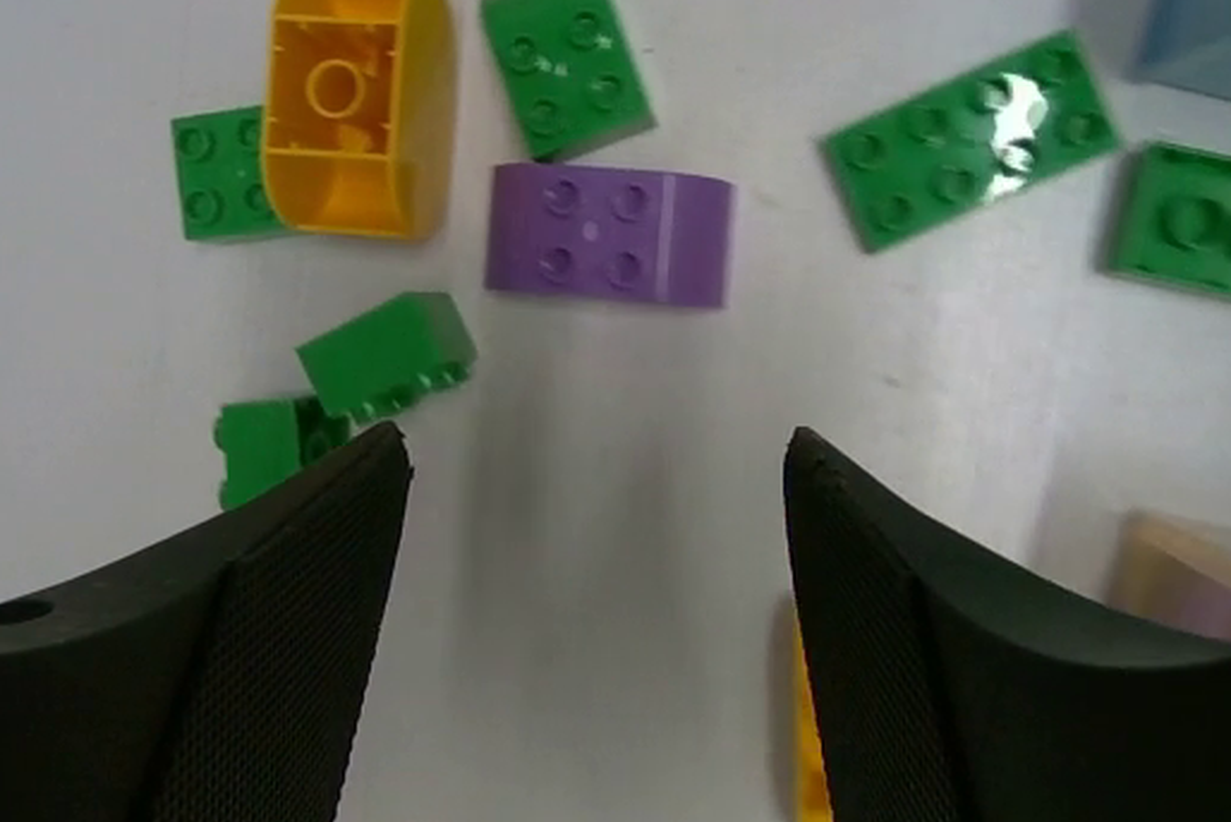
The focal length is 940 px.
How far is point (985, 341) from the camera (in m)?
0.23
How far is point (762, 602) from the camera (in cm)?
24.4
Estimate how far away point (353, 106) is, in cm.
20.9
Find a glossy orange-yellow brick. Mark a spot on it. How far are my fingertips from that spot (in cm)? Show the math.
Where the fingertips would meet: at (590, 449), depth ≈ 14.9 cm
Glossy orange-yellow brick: at (360, 41), depth ≈ 21.1 cm
Ahead = object depth - fingertip depth = 21.1 - 14.9 = 6.2 cm
Right of the fingertips ≈ -5.5 cm
Down from the fingertips ≈ -8.5 cm
Distance = sqrt(ahead^2 + right^2 + down^2) = sqrt(6.2^2 + (-5.5)^2 + (-8.5)^2) = 11.9 cm
